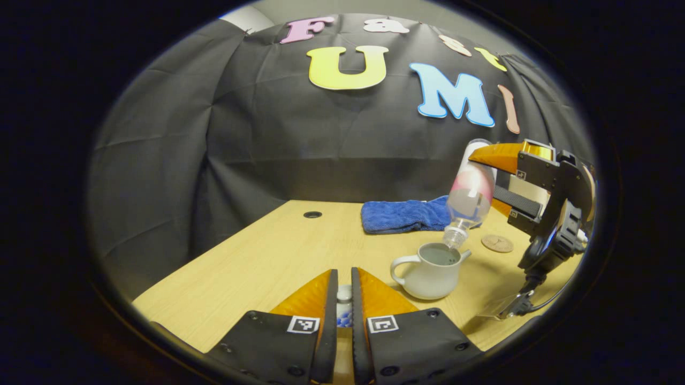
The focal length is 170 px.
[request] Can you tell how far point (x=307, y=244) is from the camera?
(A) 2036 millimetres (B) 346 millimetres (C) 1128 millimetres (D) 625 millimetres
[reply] B
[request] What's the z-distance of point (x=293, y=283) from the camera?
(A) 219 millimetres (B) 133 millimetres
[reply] A
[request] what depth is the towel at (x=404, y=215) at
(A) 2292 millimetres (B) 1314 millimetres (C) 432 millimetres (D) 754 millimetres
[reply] C
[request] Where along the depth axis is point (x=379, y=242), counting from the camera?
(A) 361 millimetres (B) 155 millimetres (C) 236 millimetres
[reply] A
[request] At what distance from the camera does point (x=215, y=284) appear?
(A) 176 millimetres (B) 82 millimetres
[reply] A
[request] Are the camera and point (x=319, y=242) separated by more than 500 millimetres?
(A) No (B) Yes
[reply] A
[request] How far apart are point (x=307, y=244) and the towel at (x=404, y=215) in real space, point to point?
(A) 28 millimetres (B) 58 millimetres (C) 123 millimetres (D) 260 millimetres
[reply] D
